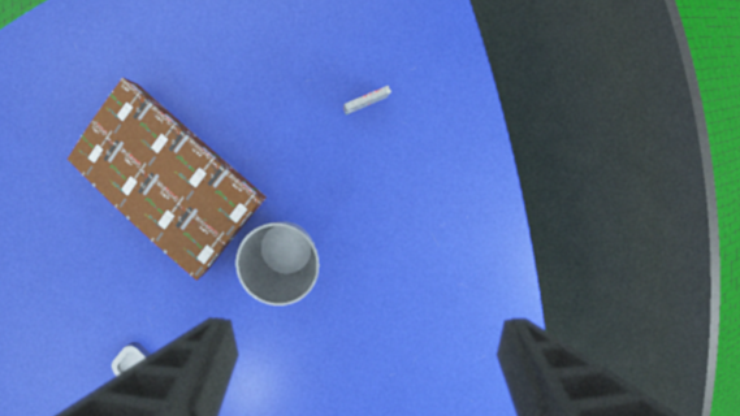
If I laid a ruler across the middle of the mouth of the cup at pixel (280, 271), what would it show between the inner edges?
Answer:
~7.6 cm
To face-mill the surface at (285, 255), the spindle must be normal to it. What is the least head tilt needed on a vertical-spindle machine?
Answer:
~0°
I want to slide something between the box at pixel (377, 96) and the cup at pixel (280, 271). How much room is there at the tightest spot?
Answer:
~13.0 cm
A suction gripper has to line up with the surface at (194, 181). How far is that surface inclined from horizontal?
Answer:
~0°
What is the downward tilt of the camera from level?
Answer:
~83°
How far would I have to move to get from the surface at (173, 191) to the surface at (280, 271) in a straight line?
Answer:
~15.1 cm
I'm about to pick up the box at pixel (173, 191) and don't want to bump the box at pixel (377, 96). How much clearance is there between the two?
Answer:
~12.8 cm
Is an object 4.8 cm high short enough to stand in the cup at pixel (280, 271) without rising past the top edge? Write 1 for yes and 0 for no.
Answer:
1
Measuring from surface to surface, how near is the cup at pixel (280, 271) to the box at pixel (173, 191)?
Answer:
~1.9 cm
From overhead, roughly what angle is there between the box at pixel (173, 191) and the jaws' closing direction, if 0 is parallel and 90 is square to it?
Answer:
~41°
